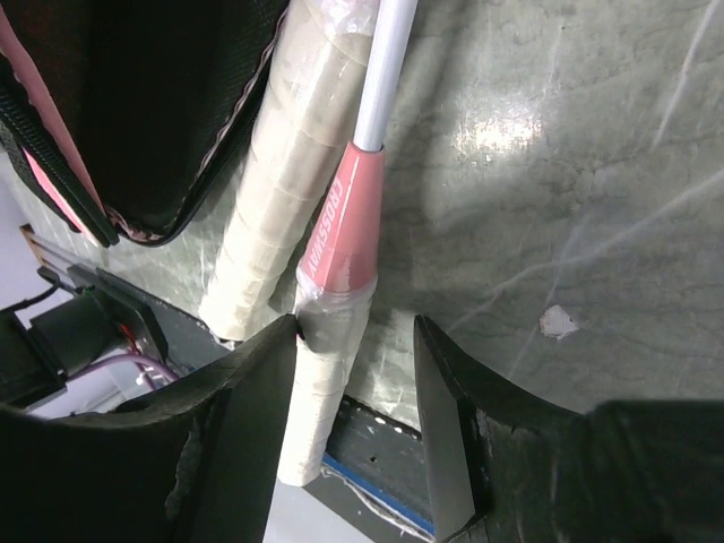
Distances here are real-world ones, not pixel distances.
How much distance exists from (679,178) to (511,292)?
4.8 cm

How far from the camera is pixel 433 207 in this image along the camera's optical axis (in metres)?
0.124

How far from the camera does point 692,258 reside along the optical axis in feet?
0.285

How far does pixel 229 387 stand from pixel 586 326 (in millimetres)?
85

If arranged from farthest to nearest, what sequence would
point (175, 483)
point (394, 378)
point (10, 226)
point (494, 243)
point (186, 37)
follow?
1. point (10, 226)
2. point (394, 378)
3. point (186, 37)
4. point (494, 243)
5. point (175, 483)

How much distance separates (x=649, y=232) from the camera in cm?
9.0

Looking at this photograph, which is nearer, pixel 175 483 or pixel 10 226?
pixel 175 483

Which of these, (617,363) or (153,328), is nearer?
(617,363)

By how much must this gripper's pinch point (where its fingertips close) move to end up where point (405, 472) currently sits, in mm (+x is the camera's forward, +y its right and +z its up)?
(56, 21, -76)

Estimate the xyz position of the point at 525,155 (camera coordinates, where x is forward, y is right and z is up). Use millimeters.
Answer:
(100, 35, 26)

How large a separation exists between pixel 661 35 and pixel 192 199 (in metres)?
0.167

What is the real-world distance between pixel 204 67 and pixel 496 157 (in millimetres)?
103

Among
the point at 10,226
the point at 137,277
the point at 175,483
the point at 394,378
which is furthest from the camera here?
the point at 10,226

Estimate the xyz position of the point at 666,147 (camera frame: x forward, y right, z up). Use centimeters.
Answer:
(8.1, 5.5, 2.3)

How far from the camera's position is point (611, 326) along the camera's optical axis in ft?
0.344

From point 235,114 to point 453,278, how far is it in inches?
3.52

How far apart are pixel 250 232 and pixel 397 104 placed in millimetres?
64

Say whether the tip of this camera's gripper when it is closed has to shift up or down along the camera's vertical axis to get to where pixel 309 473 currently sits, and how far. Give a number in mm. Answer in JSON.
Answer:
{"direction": "down", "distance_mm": 81}

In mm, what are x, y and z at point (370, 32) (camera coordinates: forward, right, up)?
(90, 0, 49)

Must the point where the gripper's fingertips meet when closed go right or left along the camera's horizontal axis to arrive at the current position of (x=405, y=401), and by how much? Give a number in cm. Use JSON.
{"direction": "right", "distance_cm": 1.9}

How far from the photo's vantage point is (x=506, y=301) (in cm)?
12.2

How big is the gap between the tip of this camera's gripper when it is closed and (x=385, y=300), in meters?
0.016

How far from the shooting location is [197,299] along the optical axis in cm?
28.6

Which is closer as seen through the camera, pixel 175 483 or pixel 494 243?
pixel 175 483

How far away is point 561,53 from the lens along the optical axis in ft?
0.281

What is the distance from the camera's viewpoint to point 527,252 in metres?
0.111

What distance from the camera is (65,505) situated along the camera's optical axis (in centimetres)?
4.3
